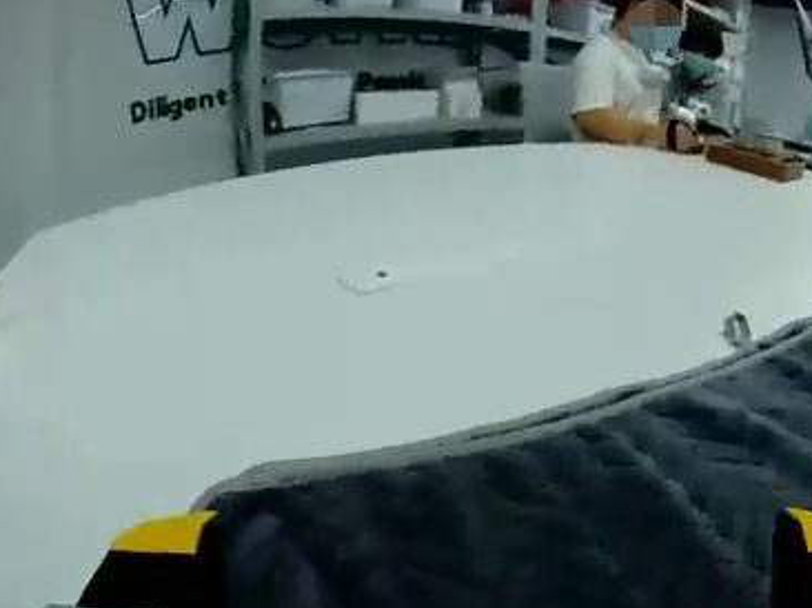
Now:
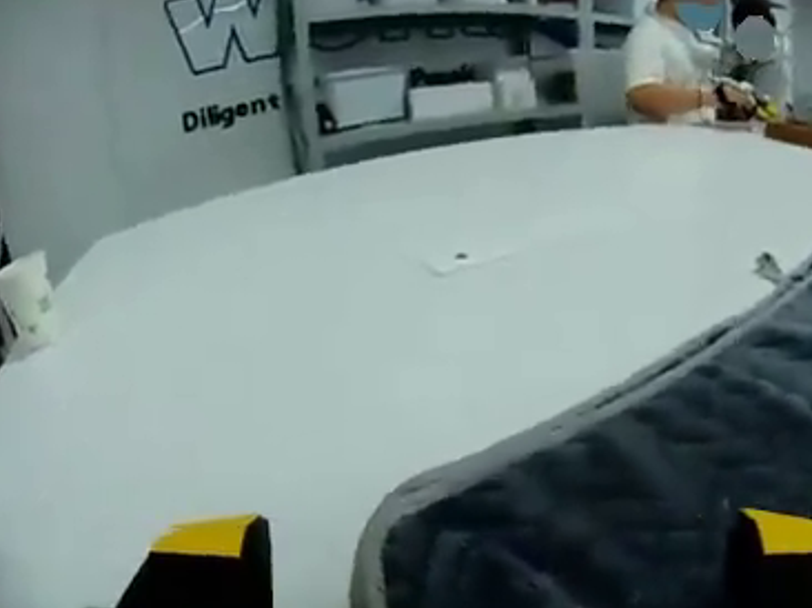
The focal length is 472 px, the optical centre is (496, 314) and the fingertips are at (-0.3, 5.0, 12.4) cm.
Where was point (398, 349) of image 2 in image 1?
[323, 371]
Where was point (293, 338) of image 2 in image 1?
[221, 355]
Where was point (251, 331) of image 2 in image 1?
[181, 346]
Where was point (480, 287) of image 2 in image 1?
[407, 311]
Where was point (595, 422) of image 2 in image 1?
[539, 436]
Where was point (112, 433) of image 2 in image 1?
[45, 440]
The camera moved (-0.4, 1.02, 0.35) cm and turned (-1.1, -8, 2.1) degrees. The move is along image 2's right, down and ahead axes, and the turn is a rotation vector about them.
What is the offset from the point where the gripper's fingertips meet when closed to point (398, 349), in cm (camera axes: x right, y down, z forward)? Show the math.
Match in image 1: (323, 371)
Lens distortion: too large to triangulate
Depth ~ 27.7 cm
Right of the camera ~ -5.9 cm
Down from the camera ~ 2.1 cm
From the fingertips = (right, down, depth) - fingertips = (-5.9, 2.1, 27.7) - (-0.3, 5.0, 12.4) = (-5.6, -2.9, 15.3) cm
Between the fingers? no
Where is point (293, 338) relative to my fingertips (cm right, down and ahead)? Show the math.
Match in image 1: (221, 355)
Lens distortion: too large to triangulate
Depth ~ 29.5 cm
Right of the camera ~ -13.6 cm
Down from the camera ~ 1.6 cm
From the fingertips = (right, down, depth) - fingertips = (-13.6, 1.6, 29.5) - (-0.3, 5.0, 12.4) = (-13.3, -3.4, 17.1) cm
Between the fingers? no
